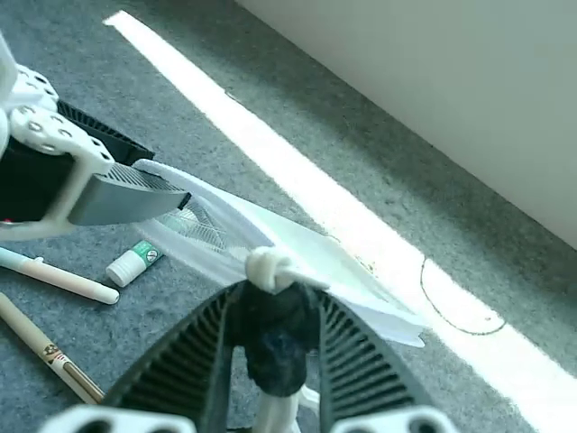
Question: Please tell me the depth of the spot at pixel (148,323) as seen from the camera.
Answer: 11.8 inches

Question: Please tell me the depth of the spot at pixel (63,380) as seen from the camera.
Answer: 10.3 inches

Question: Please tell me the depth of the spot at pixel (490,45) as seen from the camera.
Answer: 17.5 inches

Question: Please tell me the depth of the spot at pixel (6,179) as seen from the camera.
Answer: 5.5 inches

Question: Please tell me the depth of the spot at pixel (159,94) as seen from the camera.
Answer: 18.2 inches

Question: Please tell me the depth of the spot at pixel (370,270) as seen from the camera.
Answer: 15.2 inches

